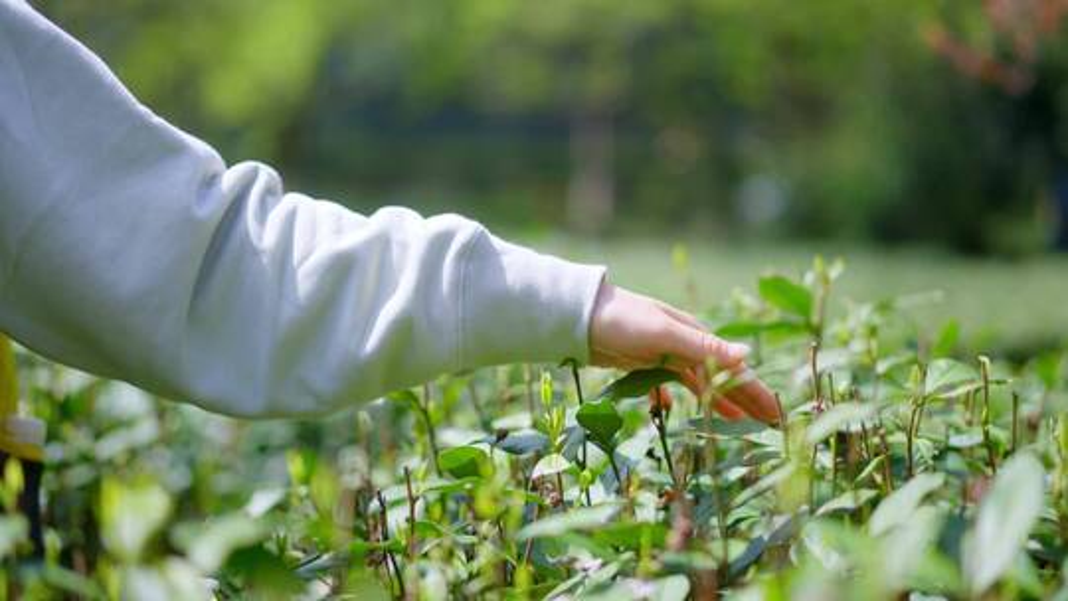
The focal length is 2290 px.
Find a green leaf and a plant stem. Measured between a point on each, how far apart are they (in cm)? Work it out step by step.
Green leaf: pixel (570, 522), depth: about 135.2 cm
Plant stem: pixel (584, 441), depth: about 161.4 cm
Gap across the image: about 3.5 cm
Depth gap = 161.4 - 135.2 = 26.2 cm
Distance = sqrt(gap across the image^2 + depth gap^2) = sqrt(3.5^2 + 26.2^2) = 26.4 cm
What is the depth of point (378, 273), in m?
1.647
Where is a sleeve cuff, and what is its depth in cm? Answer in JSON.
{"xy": [525, 305], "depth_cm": 163.0}
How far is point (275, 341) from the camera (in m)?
1.621
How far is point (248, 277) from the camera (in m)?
1.634
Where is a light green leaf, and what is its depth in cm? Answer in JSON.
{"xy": [1003, 522], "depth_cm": 124.0}
